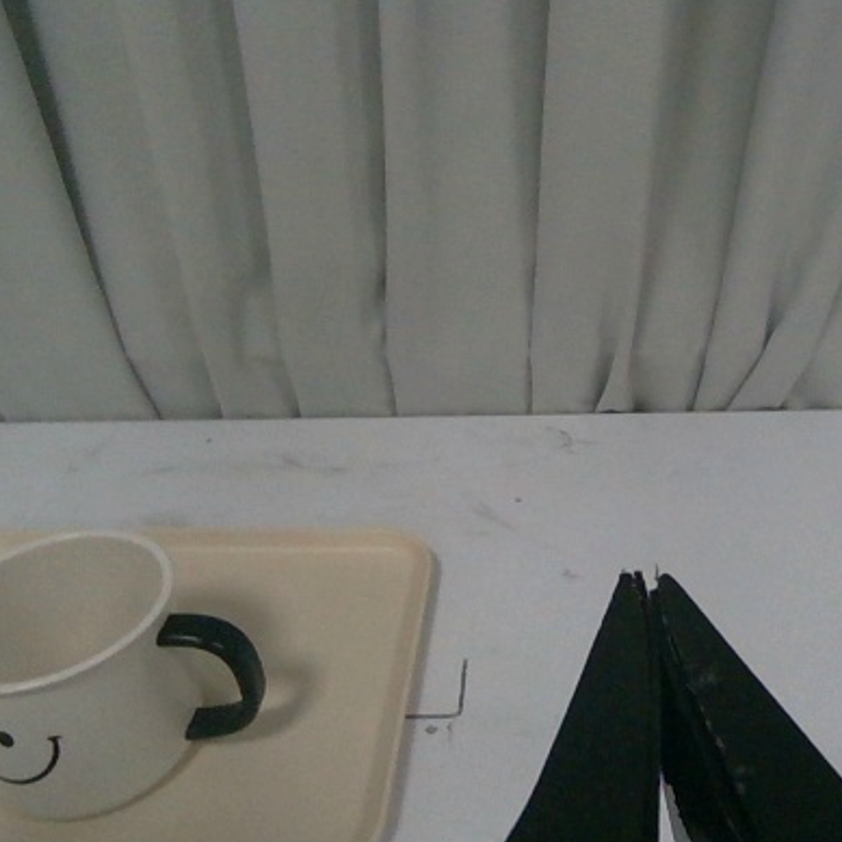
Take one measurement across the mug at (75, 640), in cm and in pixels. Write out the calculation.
Physical span ≈ 11.9 cm
Edge pixels: (19, 549), (162, 781)
Span in pixels = sqrt((162 - 19)^2 + (781 - 549)^2) = 273 px
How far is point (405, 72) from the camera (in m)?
0.476
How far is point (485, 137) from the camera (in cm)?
50.8
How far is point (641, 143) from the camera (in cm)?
50.0
